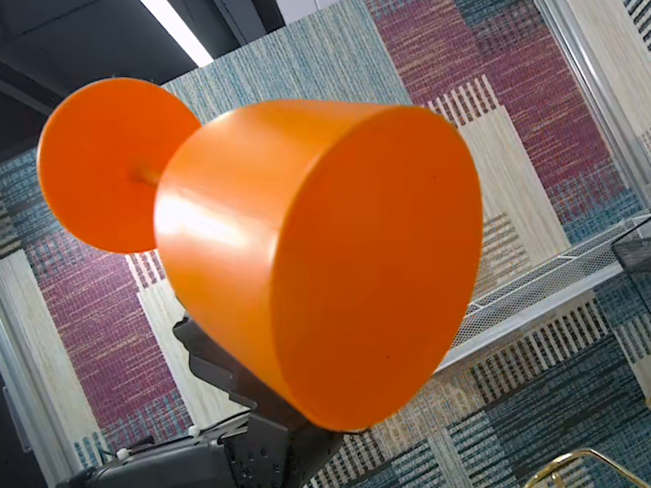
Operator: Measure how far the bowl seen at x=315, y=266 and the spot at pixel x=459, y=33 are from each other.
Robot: Approximately 84.4 cm.
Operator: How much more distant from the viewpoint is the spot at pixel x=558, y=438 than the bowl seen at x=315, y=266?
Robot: About 65.0 cm.
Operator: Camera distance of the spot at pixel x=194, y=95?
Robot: The spot at pixel x=194, y=95 sits about 89.2 cm away.
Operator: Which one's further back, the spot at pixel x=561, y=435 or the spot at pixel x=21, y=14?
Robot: The spot at pixel x=21, y=14 is more distant.
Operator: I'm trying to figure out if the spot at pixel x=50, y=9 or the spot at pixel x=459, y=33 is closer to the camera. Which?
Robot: It looks like the spot at pixel x=459, y=33 is nearer.
